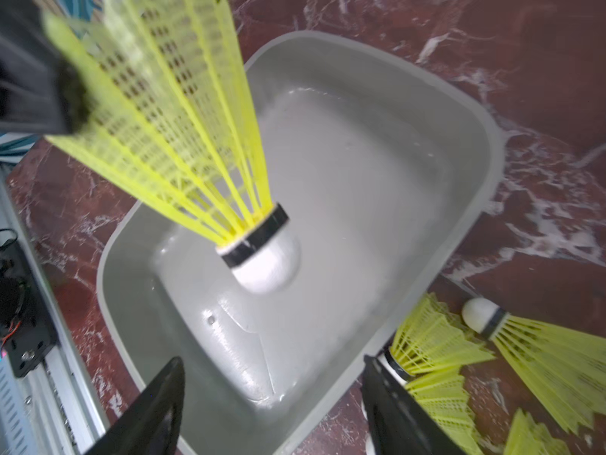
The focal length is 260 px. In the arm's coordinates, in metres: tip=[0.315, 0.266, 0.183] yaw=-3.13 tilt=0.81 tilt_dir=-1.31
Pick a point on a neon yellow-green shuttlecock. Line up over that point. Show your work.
Neon yellow-green shuttlecock: at (531, 440)
Where the gripper would land: (315, 336)
Error right in the image: about 0.140 m
Error up in the image: about -0.053 m
Image right, in the arm's axes = (cos(yaw), sin(yaw)) = (cos(-3.13), sin(-3.13)) = (-1.000, -0.012)
Image up, in the arm's axes = (-sin(yaw), cos(yaw)) = (0.012, -1.000)
Move = error right * image right + error up * image up = 0.140 * (-1.000, -0.012) + (-0.053) * (0.012, -1.000) = (-0.141, 0.051) m
New position = tip + move = (0.315, 0.266) + (-0.141, 0.051) = (0.174, 0.317) m
Distance to move = sqrt((-0.141)^2 + 0.051^2) = 0.150 m
Lined up to begin with (within 0.02 m)? 0.150 >= 0.02, so no
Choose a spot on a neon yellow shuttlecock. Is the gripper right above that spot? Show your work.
Neon yellow shuttlecock: at (167, 136)
Where the gripper would land: (315, 336)
Error right in the image: about -0.012 m
Error up in the image: about 0.057 m
Image right, in the arm's axes = (cos(yaw), sin(yaw)) = (cos(-3.13), sin(-3.13)) = (-1.000, -0.012)
Image up, in the arm's axes = (-sin(yaw), cos(yaw)) = (0.012, -1.000)
Move = error right * image right + error up * image up = -0.012 * (-1.000, -0.012) + 0.057 * (0.012, -1.000) = (0.013, -0.057) m
New position = tip + move = (0.315, 0.266) + (0.013, -0.057) = (0.328, 0.209) m
Distance to move = sqrt(0.013^2 + (-0.057)^2) = 0.058 m
Lined up (within 0.02 m)? 0.058 >= 0.02, so no
